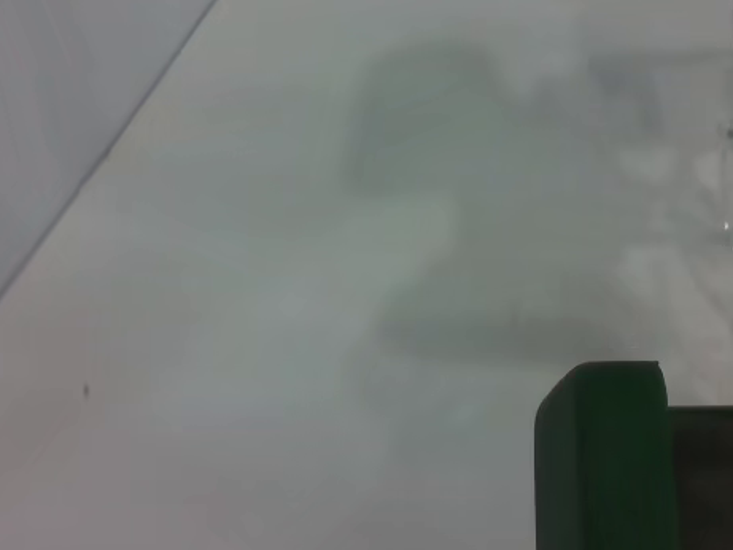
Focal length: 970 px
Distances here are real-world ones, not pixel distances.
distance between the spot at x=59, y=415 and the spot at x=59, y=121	5.9 inches
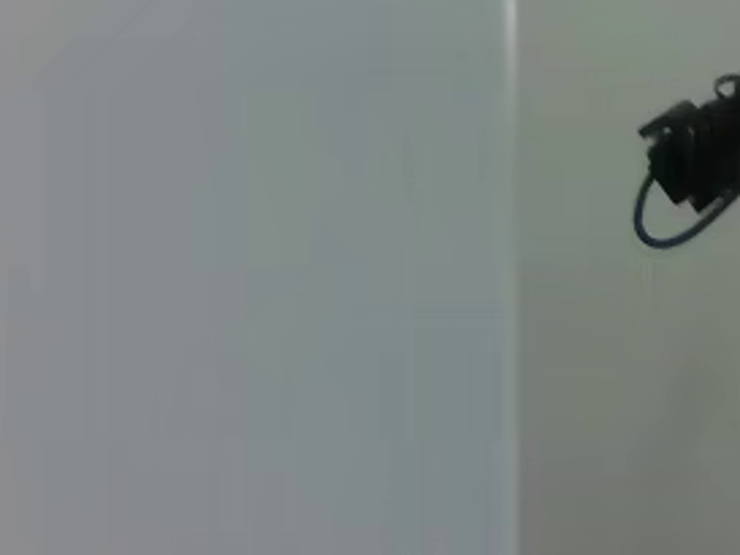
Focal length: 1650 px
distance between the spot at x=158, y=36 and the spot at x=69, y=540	9.7 inches
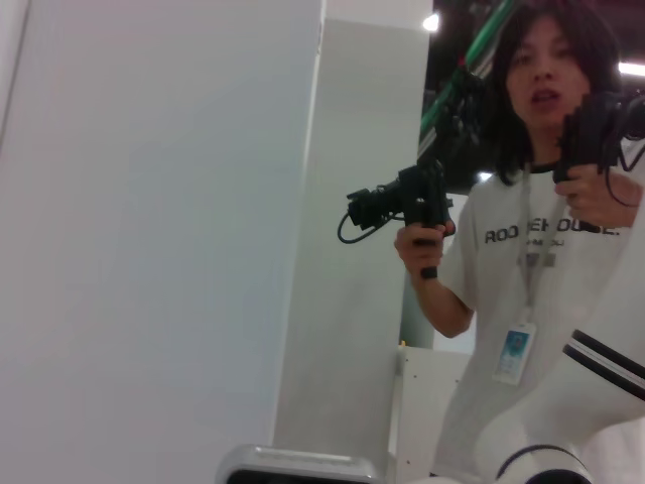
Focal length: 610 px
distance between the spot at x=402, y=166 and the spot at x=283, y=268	46.4 inches
